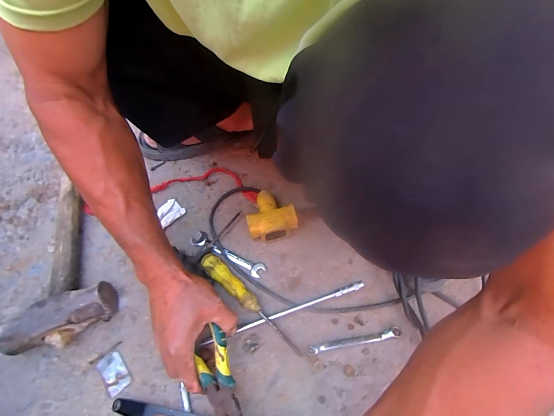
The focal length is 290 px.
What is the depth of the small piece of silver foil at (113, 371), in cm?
40.2
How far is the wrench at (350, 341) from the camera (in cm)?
41.3
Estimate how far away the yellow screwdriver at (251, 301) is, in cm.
42.8
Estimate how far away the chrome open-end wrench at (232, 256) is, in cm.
47.9
